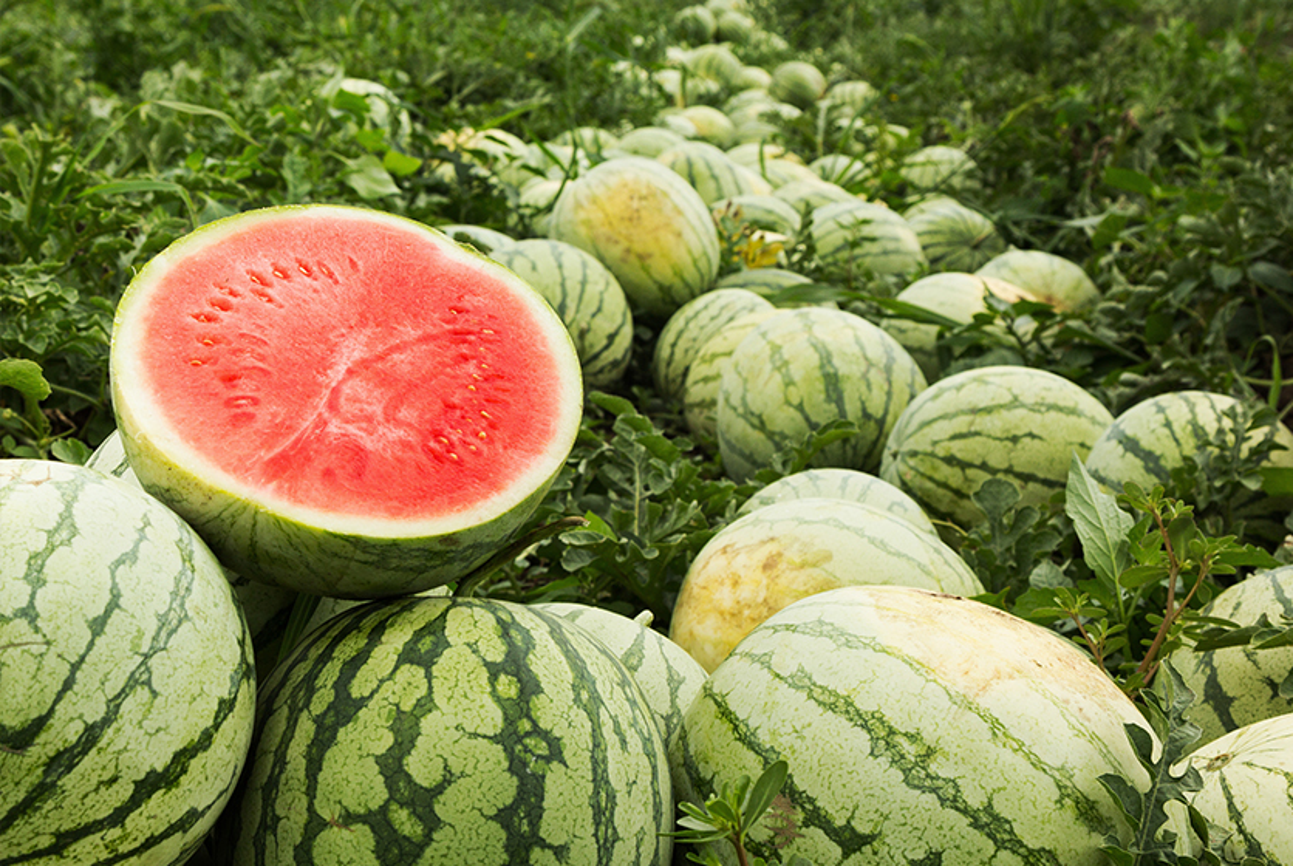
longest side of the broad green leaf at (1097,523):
11.0cm
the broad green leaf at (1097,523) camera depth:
110.5cm
